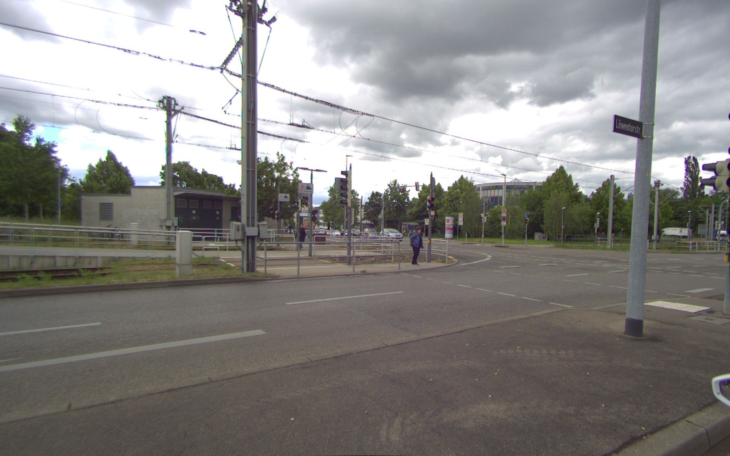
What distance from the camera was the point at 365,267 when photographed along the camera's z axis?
513 inches

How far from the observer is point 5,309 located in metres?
6.27

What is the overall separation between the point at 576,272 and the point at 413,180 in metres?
29.5

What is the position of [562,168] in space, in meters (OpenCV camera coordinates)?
(34.66, -10.62, 66.53)

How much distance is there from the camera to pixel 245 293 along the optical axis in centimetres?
801

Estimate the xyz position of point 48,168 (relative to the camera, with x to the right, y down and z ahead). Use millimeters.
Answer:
(-21493, -4000, 25163)

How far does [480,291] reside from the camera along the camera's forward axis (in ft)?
29.7

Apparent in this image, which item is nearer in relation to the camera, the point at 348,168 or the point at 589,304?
the point at 589,304

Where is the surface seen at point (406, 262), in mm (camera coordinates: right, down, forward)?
(1547, 1242, 15127)

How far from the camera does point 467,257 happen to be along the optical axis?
755 inches

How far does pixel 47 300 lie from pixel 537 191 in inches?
2680

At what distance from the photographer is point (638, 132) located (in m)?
4.94

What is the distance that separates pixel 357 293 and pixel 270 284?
91.5 inches

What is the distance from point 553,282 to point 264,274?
8265mm

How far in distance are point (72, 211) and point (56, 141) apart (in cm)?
895

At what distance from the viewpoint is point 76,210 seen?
32.7 metres

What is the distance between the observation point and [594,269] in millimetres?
14484

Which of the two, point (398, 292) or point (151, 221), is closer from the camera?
point (398, 292)

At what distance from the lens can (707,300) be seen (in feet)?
26.2

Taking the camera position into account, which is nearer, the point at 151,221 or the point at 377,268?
the point at 377,268

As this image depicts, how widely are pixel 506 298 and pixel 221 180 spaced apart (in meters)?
59.7

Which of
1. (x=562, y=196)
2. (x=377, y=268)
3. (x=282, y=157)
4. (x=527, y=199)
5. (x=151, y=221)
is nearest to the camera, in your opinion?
(x=377, y=268)

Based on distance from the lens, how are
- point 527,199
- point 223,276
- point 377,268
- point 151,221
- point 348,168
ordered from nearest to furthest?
point 223,276
point 377,268
point 348,168
point 151,221
point 527,199
